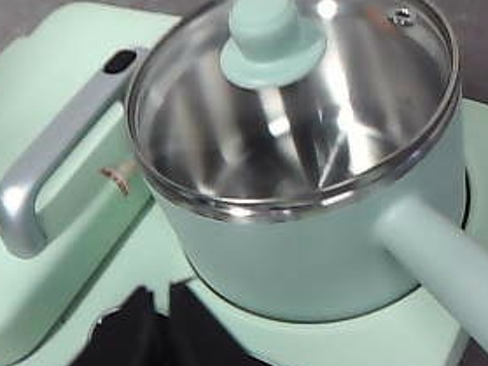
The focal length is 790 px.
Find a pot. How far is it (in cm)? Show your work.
Position in the image: (292, 119)
Opposite edges: (255, 312), (459, 74)
Apparent span = sqrt((459 - 255)^2 + (312 - 74)^2) = 313 px
Physical span ≈ 14.5 cm
Distance from the camera = focal length * physical span / apparent span = 790 * 14.5 / 313 = 36.6 cm
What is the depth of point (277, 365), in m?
0.366
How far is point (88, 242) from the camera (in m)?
0.425
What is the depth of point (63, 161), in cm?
42.7
